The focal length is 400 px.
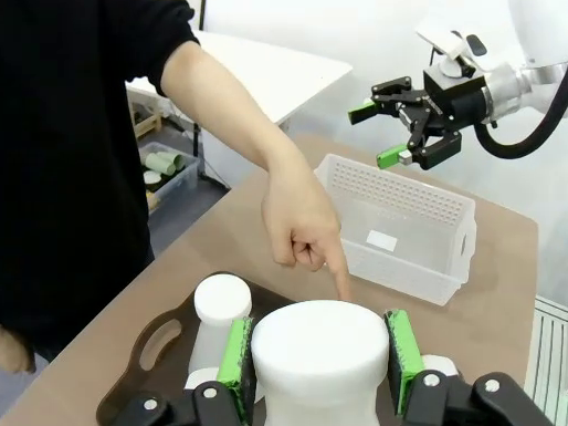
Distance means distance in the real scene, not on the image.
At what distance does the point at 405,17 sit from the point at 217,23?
0.733 meters

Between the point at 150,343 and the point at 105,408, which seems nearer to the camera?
the point at 105,408

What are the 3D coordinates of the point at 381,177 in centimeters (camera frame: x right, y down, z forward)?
(17.0, -6.2, 68.2)

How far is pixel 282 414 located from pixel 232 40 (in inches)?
61.25

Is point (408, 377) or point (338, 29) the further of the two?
point (338, 29)

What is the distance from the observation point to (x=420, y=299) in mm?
562

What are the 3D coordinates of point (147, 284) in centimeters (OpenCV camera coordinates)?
(-20.5, 10.6, 56.9)

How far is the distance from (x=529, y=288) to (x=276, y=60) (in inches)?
41.73

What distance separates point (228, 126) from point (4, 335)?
0.447 meters

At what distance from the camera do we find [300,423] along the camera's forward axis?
4.74 inches

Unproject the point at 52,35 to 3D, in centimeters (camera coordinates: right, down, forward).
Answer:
(-24.2, -18.4, 34.0)

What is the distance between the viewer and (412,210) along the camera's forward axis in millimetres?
690

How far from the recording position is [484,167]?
3.713 feet

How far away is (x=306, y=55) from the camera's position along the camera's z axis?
1.343 m

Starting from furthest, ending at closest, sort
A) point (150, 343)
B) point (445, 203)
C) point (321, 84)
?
point (321, 84)
point (445, 203)
point (150, 343)

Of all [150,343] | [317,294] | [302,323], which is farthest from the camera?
[317,294]

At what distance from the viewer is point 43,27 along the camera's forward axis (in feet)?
1.067

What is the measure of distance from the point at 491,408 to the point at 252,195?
665mm

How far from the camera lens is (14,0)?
0.930 feet

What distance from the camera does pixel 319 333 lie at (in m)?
0.130

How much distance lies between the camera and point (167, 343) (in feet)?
1.599

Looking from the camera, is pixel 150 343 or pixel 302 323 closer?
pixel 302 323

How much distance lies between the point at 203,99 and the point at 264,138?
0.096 meters
